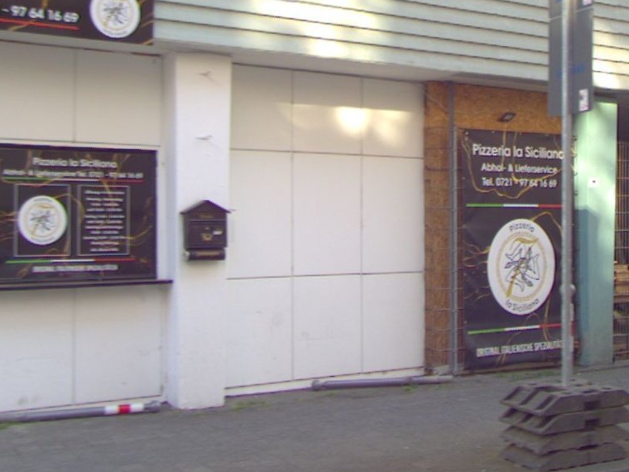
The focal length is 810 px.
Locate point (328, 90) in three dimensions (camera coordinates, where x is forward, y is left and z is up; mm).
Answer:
(8010, -151, 1382)

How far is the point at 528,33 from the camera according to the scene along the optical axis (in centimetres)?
840

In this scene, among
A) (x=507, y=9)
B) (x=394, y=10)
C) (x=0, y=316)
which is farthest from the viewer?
(x=507, y=9)

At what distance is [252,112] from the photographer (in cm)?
764

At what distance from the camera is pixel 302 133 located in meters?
7.89

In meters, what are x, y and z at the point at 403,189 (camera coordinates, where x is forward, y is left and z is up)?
(8.48, -0.93, 0.47)

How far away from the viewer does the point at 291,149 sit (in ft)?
25.7

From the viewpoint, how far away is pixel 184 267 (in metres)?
6.96

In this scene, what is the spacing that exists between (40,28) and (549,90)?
4020 mm

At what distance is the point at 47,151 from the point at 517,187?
16.0ft

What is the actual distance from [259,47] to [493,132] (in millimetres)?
2813

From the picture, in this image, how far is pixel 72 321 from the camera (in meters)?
6.89

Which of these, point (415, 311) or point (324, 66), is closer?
point (324, 66)

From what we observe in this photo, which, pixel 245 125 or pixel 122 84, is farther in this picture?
pixel 245 125

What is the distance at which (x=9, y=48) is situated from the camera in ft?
21.7

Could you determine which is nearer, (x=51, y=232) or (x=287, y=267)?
(x=51, y=232)

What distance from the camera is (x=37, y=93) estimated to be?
672cm

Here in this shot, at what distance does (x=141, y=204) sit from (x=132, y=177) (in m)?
0.25

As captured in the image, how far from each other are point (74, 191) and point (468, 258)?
13.1 feet

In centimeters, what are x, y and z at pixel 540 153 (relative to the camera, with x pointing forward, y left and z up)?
(897, -251, 88)

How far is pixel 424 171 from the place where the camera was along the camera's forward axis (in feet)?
27.9

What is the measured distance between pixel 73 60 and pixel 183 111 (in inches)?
39.3

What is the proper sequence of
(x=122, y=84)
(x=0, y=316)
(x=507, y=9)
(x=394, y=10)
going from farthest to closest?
(x=507, y=9) > (x=394, y=10) > (x=122, y=84) > (x=0, y=316)
